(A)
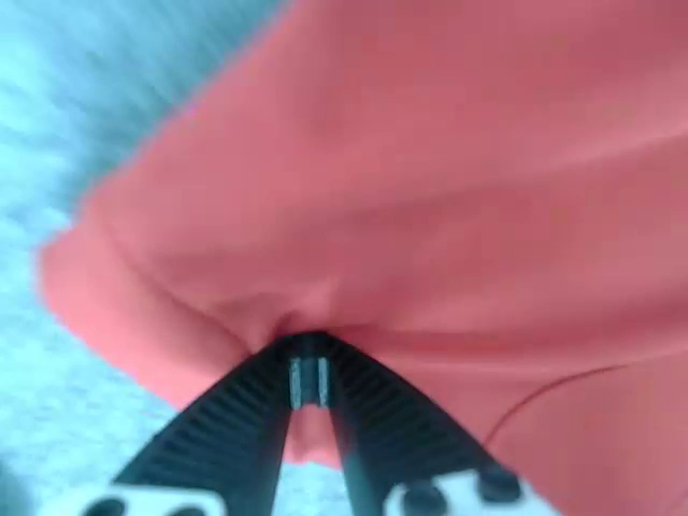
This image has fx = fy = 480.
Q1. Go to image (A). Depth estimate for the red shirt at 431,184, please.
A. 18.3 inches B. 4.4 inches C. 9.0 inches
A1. B

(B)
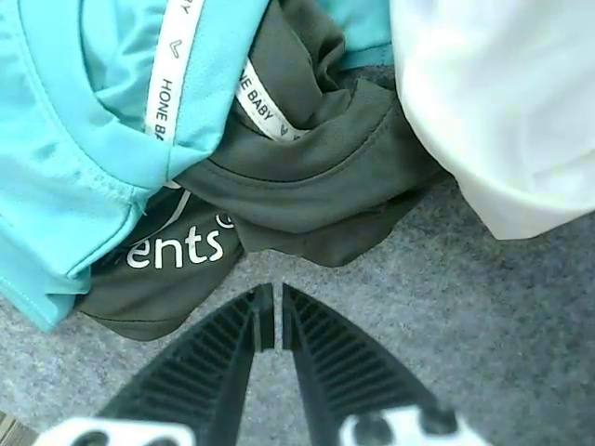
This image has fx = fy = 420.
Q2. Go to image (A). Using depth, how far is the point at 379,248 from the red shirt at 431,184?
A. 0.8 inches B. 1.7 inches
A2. A

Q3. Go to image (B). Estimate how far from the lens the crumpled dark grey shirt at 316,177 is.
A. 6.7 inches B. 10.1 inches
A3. A

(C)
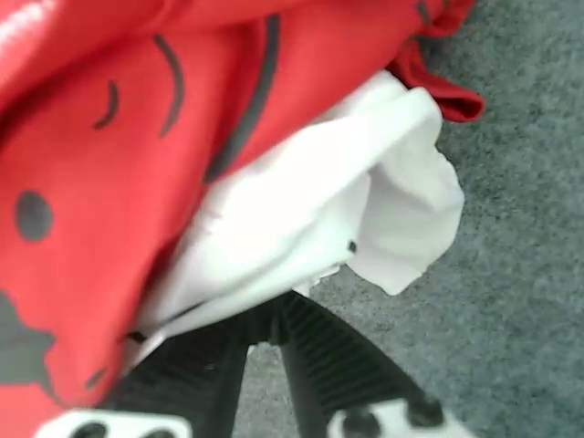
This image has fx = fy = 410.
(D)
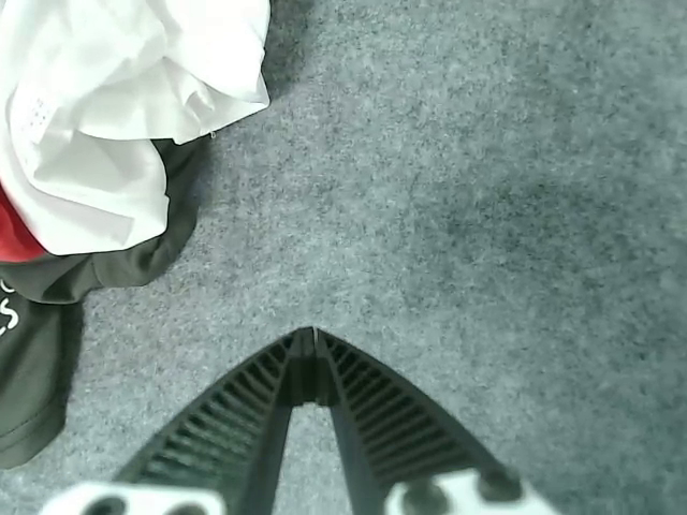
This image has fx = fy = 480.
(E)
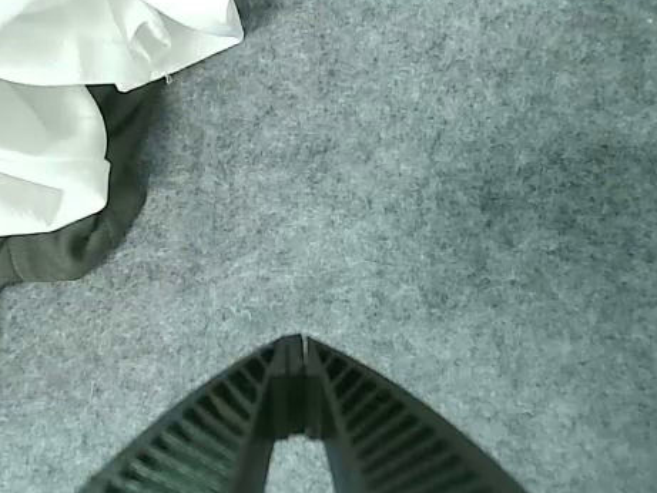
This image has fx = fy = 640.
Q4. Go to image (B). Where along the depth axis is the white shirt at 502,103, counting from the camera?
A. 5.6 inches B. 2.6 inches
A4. A

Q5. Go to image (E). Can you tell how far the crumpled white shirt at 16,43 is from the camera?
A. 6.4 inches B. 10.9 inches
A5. A

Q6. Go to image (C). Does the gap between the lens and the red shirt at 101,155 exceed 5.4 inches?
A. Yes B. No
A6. B

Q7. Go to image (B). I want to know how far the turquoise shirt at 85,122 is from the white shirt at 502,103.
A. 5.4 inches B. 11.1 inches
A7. A

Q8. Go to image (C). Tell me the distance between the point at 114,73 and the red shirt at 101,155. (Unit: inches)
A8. 0.6 inches

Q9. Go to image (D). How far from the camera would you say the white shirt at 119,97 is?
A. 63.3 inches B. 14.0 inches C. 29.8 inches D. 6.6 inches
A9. D

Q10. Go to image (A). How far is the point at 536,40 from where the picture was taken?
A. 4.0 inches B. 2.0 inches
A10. A

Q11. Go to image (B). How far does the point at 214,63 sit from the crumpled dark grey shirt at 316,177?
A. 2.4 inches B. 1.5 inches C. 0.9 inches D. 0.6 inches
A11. A

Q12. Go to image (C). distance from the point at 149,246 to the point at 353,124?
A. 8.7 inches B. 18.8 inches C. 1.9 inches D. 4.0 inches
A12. C

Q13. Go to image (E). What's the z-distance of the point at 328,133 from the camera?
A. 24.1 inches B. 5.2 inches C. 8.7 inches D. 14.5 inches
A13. C

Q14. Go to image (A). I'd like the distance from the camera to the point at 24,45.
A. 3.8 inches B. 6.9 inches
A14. A

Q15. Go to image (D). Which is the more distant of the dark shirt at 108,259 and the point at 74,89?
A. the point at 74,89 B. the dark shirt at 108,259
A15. B

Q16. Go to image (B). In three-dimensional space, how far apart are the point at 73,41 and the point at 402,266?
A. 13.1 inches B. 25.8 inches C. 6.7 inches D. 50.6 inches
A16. C

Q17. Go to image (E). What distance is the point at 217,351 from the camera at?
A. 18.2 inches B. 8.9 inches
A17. B

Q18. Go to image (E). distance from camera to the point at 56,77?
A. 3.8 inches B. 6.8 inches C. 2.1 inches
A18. B

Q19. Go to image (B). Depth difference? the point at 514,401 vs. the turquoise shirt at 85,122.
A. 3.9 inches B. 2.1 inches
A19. A

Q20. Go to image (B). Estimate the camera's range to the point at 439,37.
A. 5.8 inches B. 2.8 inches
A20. A

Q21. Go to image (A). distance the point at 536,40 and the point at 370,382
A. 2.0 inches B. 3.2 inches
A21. B

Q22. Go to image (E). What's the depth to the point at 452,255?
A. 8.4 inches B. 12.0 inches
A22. A

